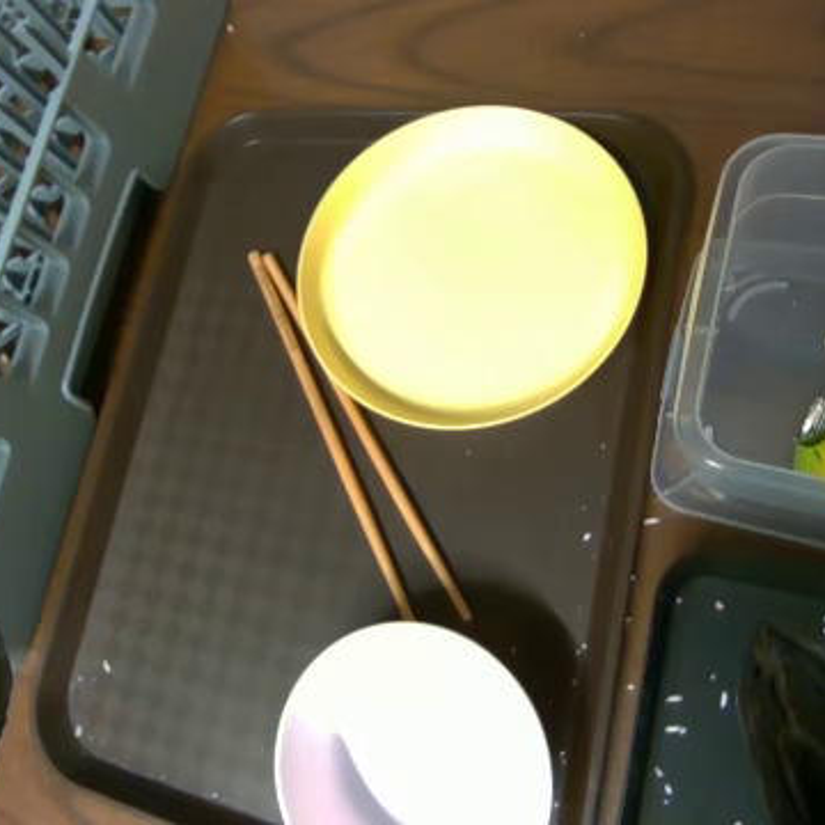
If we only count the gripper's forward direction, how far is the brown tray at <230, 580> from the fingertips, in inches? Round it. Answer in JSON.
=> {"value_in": 10}
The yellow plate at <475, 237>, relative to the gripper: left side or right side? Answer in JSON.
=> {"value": "right"}
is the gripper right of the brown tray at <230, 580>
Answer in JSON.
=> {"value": true}
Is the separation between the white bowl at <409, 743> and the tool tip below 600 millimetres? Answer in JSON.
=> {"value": true}
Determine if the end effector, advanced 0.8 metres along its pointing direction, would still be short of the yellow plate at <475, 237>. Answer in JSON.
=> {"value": false}
